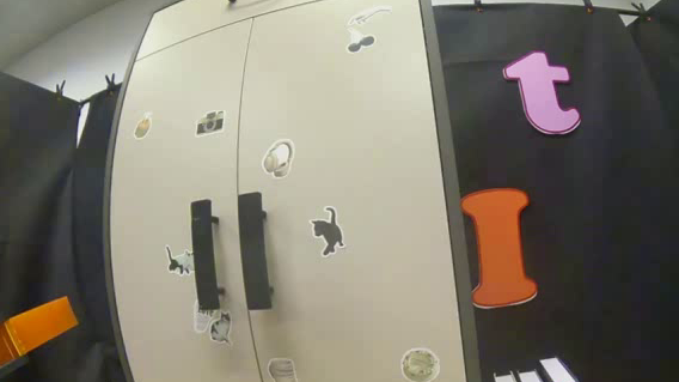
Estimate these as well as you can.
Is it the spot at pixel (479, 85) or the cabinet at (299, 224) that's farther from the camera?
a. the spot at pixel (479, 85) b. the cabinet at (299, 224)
a
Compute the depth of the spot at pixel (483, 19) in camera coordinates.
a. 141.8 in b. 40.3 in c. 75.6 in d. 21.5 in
b
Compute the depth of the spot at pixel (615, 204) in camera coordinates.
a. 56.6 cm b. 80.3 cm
b
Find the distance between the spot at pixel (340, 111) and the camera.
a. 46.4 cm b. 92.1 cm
a
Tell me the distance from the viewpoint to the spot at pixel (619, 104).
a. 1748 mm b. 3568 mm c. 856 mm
c
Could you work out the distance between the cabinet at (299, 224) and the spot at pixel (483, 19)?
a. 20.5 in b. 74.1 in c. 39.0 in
c
